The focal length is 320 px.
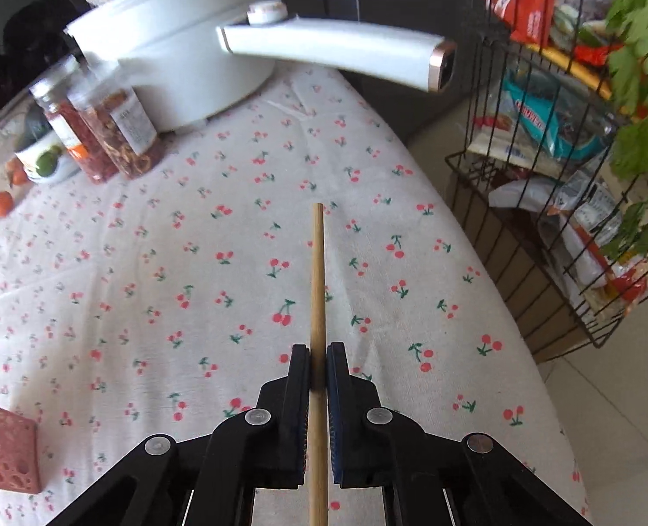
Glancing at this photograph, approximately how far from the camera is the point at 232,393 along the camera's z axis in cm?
17.5

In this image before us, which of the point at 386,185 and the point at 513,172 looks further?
the point at 513,172

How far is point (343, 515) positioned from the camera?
0.130 m

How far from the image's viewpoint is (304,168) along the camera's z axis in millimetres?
267

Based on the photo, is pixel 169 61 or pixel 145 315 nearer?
pixel 145 315

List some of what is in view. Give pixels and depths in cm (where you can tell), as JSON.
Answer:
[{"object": "long handle", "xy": [339, 52], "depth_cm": 20.3}, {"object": "wooden chopstick", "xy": [318, 278]}]

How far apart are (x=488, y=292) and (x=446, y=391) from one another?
0.231 ft

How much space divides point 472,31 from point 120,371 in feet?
1.346

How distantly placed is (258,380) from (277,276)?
70 mm

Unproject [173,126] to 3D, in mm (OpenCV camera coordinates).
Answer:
(-163, -149, 304)

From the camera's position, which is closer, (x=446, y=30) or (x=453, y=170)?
(x=453, y=170)

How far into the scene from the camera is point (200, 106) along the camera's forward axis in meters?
0.297

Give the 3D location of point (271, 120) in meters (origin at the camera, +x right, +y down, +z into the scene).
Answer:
(-0.054, -0.147, 0.310)

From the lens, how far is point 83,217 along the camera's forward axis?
0.275 m

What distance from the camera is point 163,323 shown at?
0.205 meters

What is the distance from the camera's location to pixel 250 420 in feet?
0.209

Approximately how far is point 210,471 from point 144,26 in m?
0.325

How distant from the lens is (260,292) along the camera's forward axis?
0.210 m
